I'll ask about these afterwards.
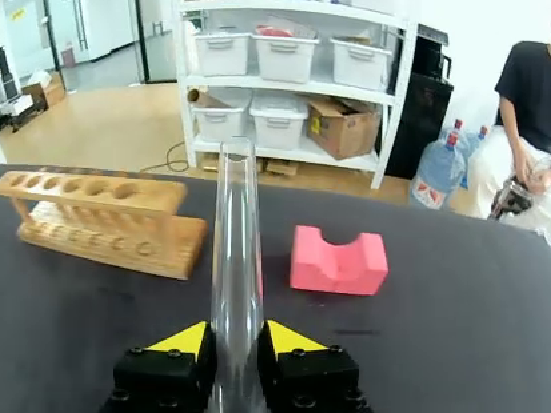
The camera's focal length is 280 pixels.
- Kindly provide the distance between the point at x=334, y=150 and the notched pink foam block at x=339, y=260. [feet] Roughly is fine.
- 5ft
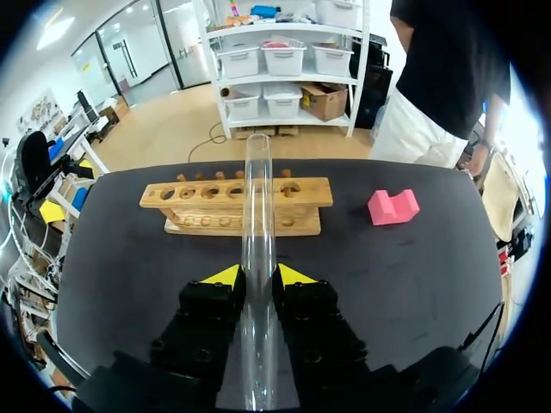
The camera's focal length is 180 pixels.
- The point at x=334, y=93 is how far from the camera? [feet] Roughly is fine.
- 4ft
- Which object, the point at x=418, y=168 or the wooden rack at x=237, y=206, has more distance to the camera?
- the point at x=418, y=168
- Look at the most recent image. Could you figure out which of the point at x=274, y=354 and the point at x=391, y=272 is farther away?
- the point at x=391, y=272
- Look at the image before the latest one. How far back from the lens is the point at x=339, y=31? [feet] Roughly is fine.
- 5ft
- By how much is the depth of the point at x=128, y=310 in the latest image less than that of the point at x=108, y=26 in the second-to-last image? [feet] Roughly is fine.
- 10ft
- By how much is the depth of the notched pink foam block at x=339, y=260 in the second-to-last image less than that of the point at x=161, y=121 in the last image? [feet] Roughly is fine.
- 6ft
